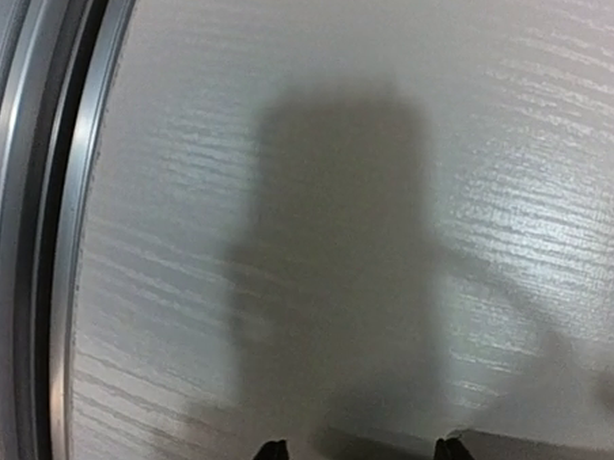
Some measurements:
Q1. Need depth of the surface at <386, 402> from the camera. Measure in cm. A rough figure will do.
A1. about 10 cm

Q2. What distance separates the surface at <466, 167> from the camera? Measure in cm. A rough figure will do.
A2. about 9 cm

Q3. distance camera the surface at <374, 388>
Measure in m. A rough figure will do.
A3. about 0.10 m

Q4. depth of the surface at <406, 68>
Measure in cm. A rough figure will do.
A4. about 9 cm

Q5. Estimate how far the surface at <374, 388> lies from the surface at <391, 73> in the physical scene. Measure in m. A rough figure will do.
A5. about 0.07 m

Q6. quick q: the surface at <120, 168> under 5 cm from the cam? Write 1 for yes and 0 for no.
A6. 0

